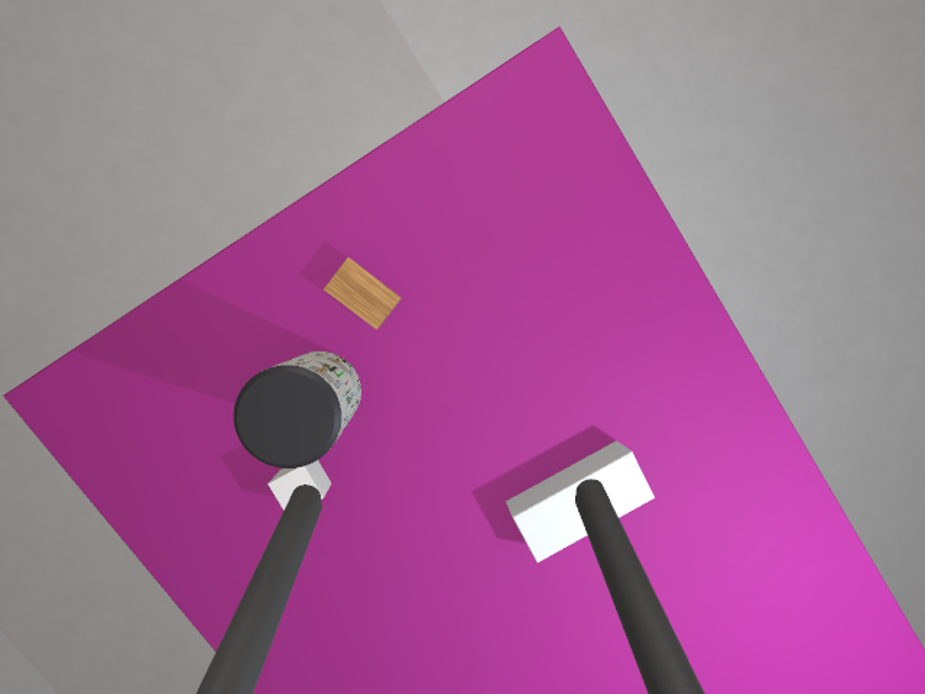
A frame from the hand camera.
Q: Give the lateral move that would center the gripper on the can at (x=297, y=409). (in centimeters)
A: left 10.6 centimeters
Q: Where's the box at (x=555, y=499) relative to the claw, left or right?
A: right
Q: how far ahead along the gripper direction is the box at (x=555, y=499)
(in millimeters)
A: 207 millimeters
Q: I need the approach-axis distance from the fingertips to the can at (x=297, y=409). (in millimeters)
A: 154 millimeters
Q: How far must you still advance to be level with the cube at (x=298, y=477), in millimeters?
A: 204 millimeters
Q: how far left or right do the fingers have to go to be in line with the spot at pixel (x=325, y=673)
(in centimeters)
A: left 12.5 centimeters
